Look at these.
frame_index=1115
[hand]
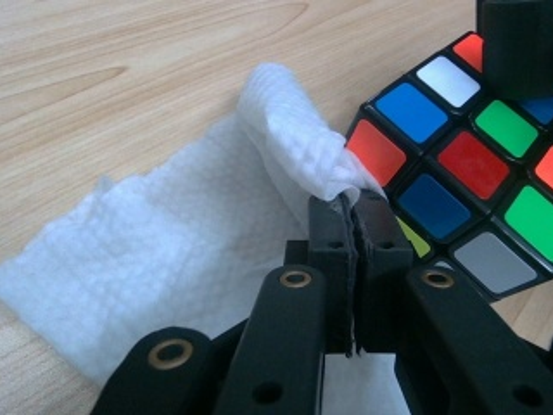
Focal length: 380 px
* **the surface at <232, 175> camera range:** 134 mm
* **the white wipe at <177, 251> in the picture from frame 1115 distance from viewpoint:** 118 mm
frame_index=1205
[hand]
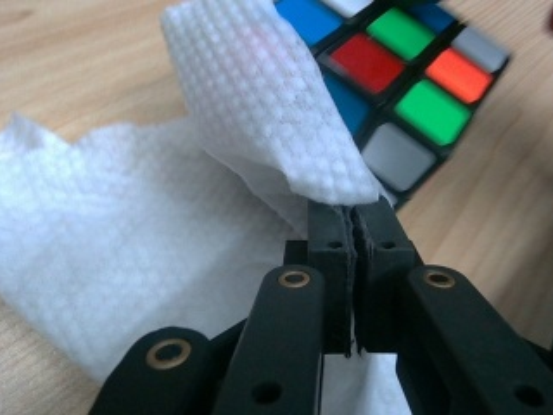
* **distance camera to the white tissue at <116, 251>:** 98 mm
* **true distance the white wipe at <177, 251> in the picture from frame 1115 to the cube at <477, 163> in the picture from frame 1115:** 88 mm
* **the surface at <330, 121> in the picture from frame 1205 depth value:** 80 mm
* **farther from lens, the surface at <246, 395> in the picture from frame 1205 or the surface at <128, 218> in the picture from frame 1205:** the surface at <128, 218> in the picture from frame 1205
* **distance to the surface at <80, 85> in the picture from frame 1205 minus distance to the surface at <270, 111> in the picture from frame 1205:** 55 mm
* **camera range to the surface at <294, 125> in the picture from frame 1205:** 80 mm
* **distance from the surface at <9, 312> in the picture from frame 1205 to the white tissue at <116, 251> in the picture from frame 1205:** 30 mm
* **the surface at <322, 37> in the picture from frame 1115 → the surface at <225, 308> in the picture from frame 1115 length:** 138 mm
